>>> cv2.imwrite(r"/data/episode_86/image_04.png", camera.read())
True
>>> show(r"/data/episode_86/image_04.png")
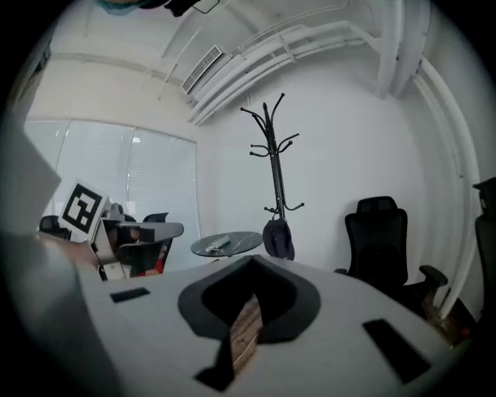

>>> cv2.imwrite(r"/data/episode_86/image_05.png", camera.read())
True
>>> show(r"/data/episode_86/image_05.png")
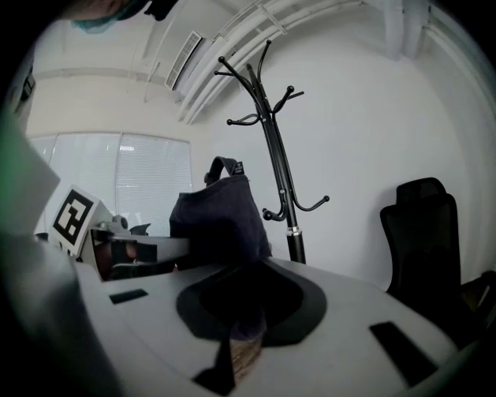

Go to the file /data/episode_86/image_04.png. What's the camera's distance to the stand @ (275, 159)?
~0.6 m
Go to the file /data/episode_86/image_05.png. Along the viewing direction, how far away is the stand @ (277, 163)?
~0.3 m
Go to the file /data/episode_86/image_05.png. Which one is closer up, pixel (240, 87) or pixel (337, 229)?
Pixel (337, 229)
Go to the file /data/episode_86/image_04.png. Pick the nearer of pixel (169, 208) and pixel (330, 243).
Pixel (330, 243)
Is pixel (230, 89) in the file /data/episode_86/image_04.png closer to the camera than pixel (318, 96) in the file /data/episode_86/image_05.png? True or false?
False
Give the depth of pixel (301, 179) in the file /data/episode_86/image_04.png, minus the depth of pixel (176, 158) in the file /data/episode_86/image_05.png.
-0.5 m
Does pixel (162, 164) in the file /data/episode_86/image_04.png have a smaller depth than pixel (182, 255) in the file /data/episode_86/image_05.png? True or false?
False
